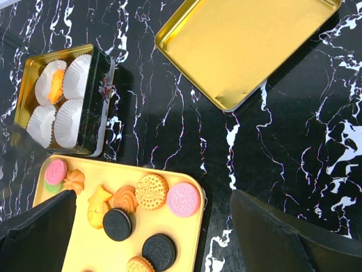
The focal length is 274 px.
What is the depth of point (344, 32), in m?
0.295
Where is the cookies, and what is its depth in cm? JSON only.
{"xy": [151, 191], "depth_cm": 36.3}
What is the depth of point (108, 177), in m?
0.418
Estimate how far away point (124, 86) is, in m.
0.436
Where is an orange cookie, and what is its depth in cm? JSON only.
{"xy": [56, 84], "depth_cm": 48.6}
